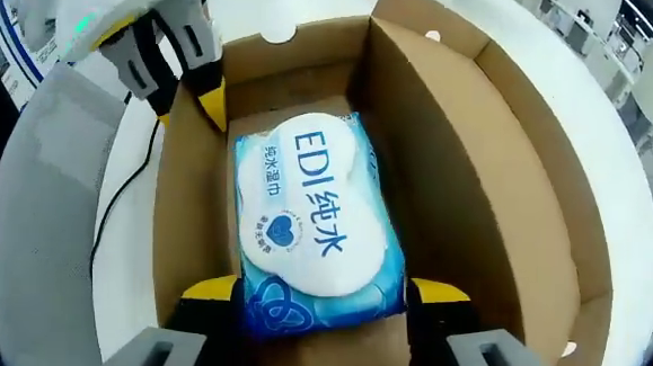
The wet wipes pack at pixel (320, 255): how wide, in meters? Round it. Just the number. 0.08
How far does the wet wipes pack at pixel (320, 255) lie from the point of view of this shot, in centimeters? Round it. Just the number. 11
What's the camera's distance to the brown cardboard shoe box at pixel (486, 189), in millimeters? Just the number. 87
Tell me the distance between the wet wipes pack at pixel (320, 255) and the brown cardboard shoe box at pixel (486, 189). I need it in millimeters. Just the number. 83
